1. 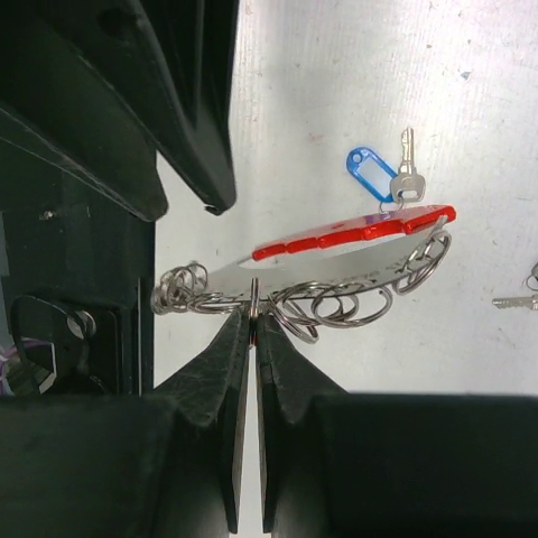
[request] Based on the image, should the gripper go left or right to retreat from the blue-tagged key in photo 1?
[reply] left
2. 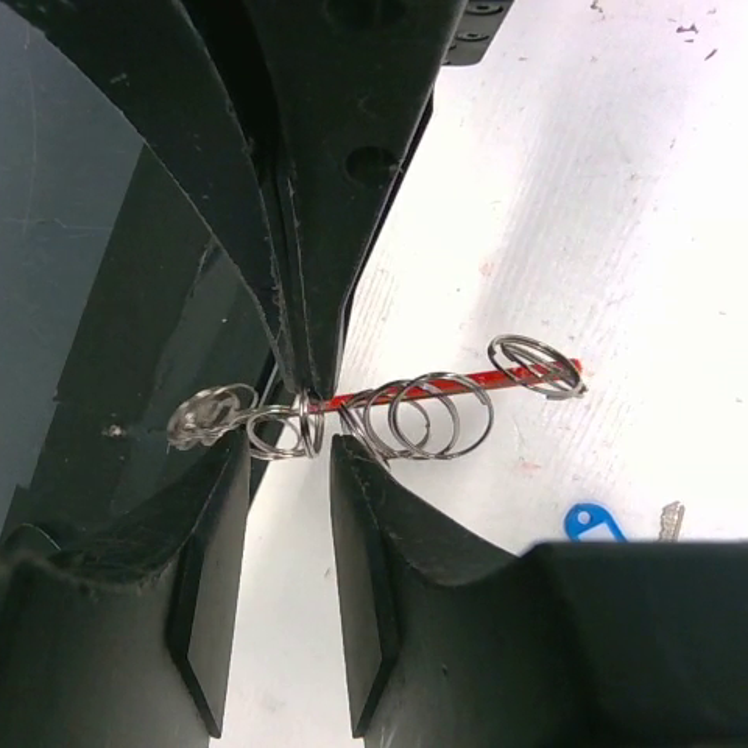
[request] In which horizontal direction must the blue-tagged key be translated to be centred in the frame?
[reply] left
